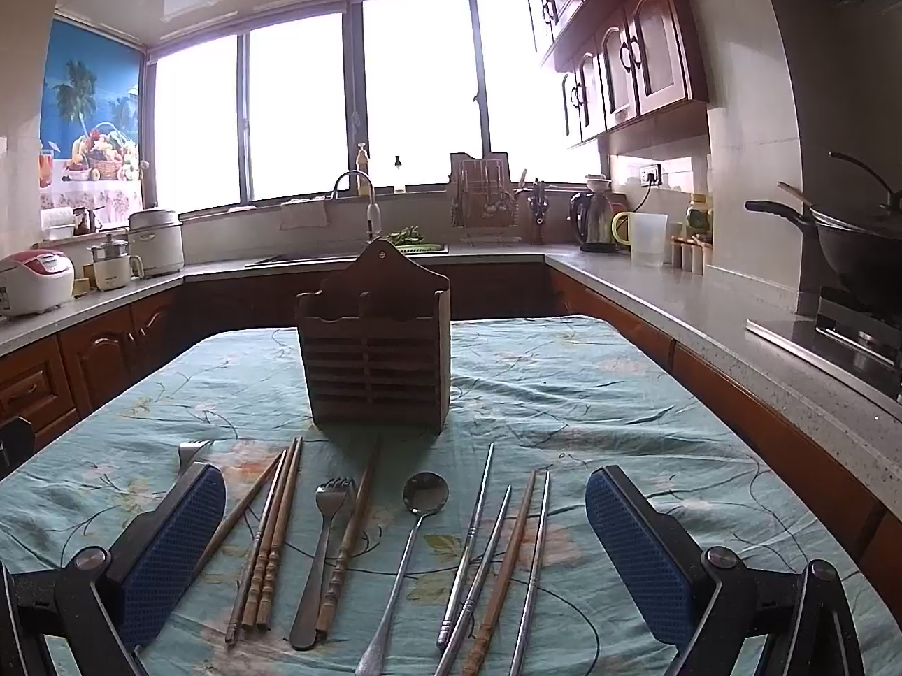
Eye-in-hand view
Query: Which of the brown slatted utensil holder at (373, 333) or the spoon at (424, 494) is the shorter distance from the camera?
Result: the spoon
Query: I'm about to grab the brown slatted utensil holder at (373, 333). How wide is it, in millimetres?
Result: approximately 150mm
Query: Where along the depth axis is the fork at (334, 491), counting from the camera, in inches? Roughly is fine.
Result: approximately 12in
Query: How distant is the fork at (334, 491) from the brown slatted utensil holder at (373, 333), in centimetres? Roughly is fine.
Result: approximately 15cm
